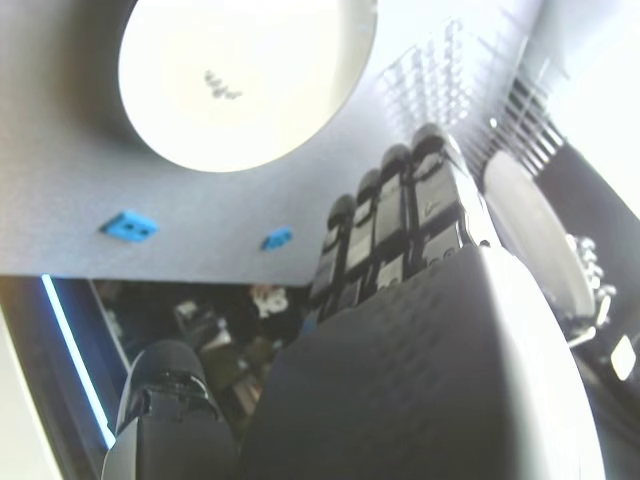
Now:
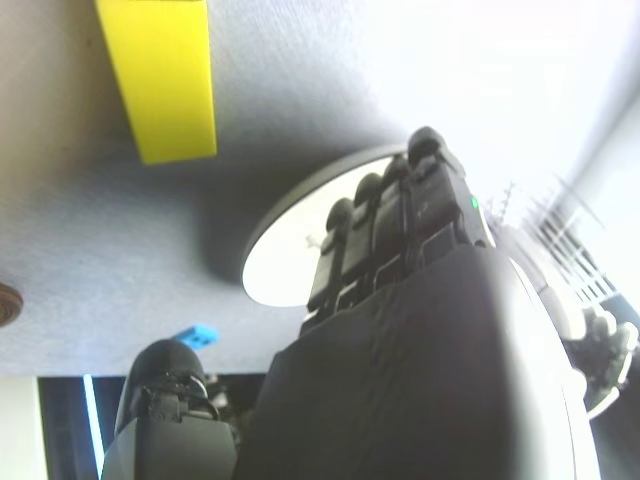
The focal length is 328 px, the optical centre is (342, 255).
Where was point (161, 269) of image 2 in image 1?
[41, 121]
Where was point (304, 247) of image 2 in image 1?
[209, 95]
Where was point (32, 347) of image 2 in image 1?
out of view
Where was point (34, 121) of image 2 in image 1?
out of view
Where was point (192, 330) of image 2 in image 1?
[121, 216]
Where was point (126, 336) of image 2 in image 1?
[44, 220]
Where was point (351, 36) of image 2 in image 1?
out of view
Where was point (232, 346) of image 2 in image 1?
[183, 244]
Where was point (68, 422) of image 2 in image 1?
[43, 344]
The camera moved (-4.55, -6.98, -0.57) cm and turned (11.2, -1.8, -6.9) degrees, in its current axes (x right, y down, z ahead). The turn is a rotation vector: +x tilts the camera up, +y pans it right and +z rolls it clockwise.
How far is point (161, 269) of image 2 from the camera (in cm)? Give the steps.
Same point in image 1: (41, 121)
Lens distortion: small
With the camera's turn undone = (41, 121) rotated by (-11.2, 1.8, 6.9) degrees = (91, 163)
Shift in y = 163 - 269 = -106 px
Pixels from centre = 163 - 255 = -92 px
Depth = (focal length * move down - pixels from centre * move ahead) / shift = (328 * (-6.98) - (-92) * (-0.57)) / (-106) = (-2289.44 - 52.44) / (-106) = -2341.88 / (-106) = 22.1 cm
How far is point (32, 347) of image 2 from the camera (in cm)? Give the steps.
Same point in image 1: out of view, so can't triangulate
Depth: about 21.8 cm
